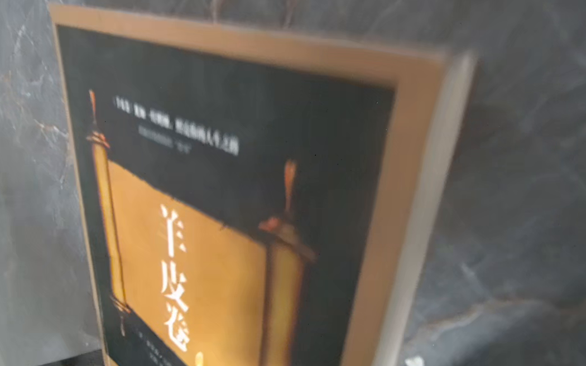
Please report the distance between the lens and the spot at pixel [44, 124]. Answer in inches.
8.2

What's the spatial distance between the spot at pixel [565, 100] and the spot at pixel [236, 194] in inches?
2.7

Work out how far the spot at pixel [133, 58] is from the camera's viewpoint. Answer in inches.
4.6

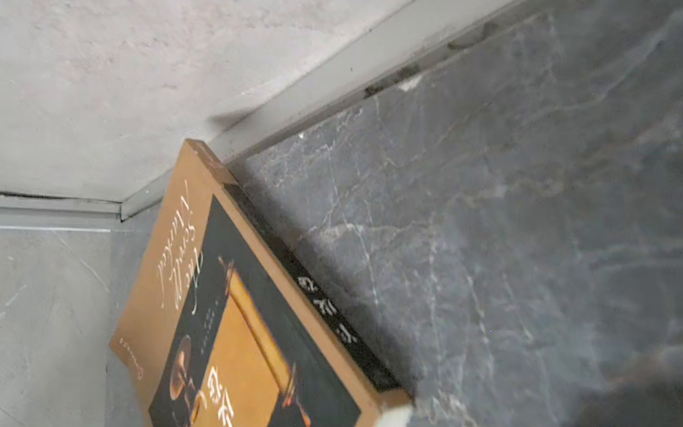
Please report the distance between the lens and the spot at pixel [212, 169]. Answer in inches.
9.6

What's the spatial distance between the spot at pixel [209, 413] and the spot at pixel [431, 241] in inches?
5.8

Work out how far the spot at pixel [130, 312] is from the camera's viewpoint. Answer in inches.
12.1

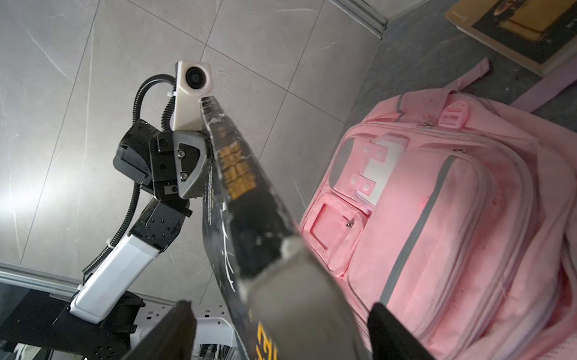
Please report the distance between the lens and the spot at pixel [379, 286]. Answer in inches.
12.8

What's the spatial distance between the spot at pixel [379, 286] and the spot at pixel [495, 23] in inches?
15.2

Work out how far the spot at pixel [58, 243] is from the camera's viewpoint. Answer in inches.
26.2

